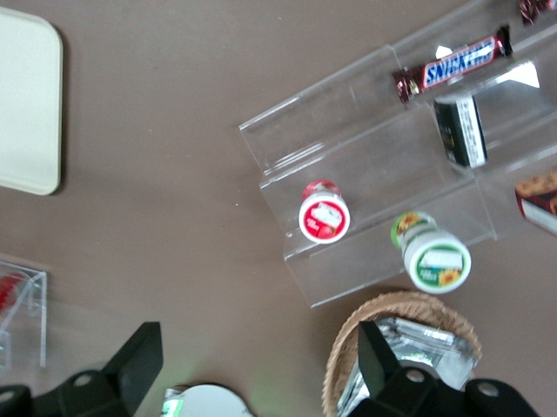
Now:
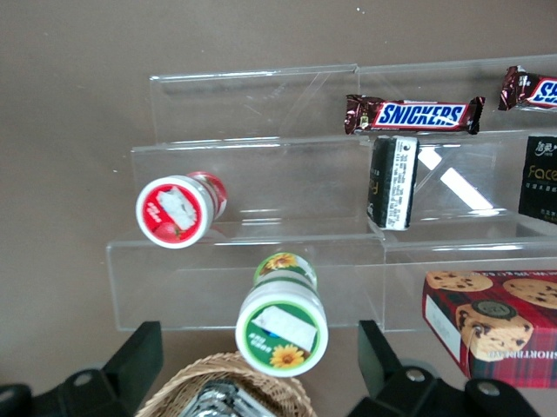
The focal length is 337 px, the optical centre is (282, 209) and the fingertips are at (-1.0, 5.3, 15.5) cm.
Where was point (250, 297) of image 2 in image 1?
[409, 252]
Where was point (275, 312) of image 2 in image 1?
[431, 254]
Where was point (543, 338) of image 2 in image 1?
out of view
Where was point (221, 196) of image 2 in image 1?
[338, 192]
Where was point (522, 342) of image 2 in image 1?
out of view
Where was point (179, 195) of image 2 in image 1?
[325, 206]
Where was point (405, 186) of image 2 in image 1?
[474, 132]
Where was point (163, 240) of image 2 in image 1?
[325, 239]
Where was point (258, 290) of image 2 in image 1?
[411, 245]
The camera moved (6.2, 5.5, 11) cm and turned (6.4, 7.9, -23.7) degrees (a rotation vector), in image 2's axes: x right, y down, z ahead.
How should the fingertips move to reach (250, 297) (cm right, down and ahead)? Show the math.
Match in image 1: (409, 252)
Lens distortion: small
Corrected for the turn = (409, 252) rotated by (-6.4, -7.9, 23.7) degrees = (327, 326)
Disparity in x = 327 − 250 = 77 px
Pixels from centre = 327 − 282 = 45 px
Depth = (focal length × move right − pixels from centre × move ahead) / disparity = (337 × 6.2 − 45 × 11) / 77 = (2089.4 − 495) / 77 = 1594.4 / 77 = 20.7 cm
Right of the camera = (x − centre x) × depth / focal length = (250 − 282) × 20.7 / 337 = -2.0 cm
Down from the camera = (y − centre y) × depth / focal length = (297 − 209) × 20.7 / 337 = 5.4 cm
From the fingertips = (right, down, depth) − fingertips = (-2.0, 5.4, 20.7) − (-1.0, 5.3, 15.5) = (-1.0, 0.1, 5.2) cm
Would closing now pinch that exact spot? no
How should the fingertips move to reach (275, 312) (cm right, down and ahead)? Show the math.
Match in image 1: (431, 254)
Lens distortion: small
Corrected for the turn = (431, 254) rotated by (-6.4, -7.9, 23.7) degrees = (346, 336)
Disparity in x = 346 − 275 = 71 px
Pixels from centre = 346 − 282 = 64 px
Depth = (focal length × move right − pixels from centre × move ahead) / disparity = (337 × 6.2 − 64 × 11) / 71 = (2089.4 − 704) / 71 = 1385.4 / 71 = 19.5 cm
Right of the camera = (x − centre x) × depth / focal length = (275 − 282) × 19.5 / 337 = -0.4 cm
Down from the camera = (y − centre y) × depth / focal length = (312 − 209) × 19.5 / 337 = 6.0 cm
From the fingertips = (right, down, depth) − fingertips = (-0.4, 6.0, 19.5) − (-1.0, 5.3, 15.5) = (0.6, 0.7, 4.0) cm
Would closing now pinch that exact spot? no
